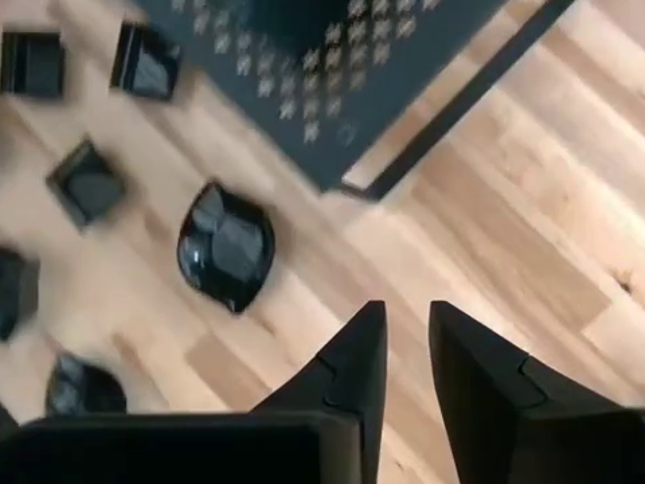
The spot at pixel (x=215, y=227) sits 37cm from the camera.
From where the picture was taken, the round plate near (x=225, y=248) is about 37cm away.
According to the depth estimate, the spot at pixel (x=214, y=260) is 37cm from the camera.
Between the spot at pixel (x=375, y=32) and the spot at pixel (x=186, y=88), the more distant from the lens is the spot at pixel (x=186, y=88).
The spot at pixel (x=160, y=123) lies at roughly 41cm from the camera.
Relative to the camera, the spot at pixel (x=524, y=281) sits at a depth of 32cm.
